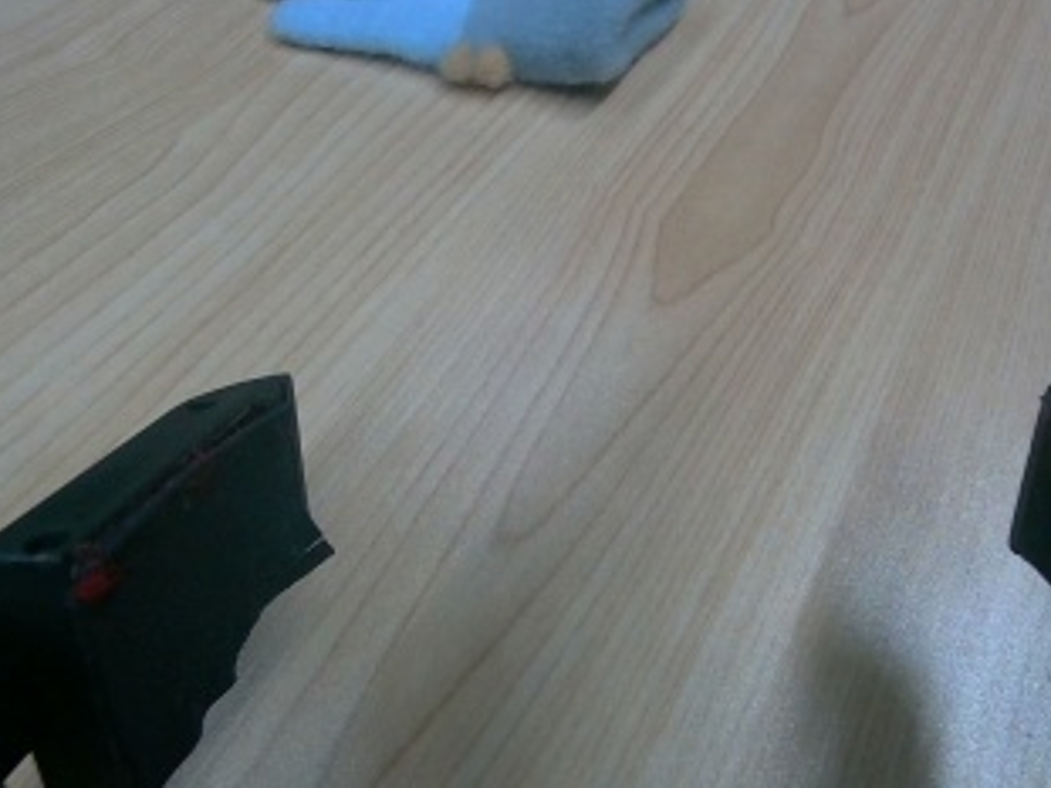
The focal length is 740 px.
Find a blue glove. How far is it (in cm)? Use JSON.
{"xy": [559, 32], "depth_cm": 18.2}
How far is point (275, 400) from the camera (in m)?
0.083
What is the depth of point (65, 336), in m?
0.148
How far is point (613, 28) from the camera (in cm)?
18.0
